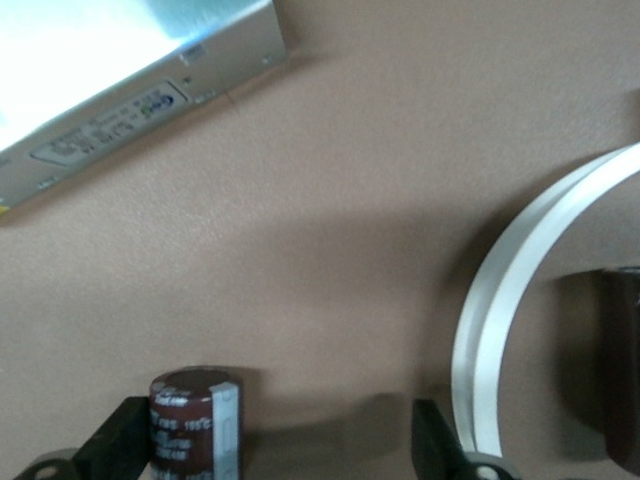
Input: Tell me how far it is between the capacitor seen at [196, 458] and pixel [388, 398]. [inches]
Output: 2.6 in
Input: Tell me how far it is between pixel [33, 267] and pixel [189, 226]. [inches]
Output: 2.4 in
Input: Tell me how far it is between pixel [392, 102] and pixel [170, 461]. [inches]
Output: 5.3 in
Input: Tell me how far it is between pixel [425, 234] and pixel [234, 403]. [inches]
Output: 3.3 in
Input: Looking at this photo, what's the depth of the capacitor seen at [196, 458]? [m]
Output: 0.128 m
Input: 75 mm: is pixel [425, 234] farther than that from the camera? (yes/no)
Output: yes
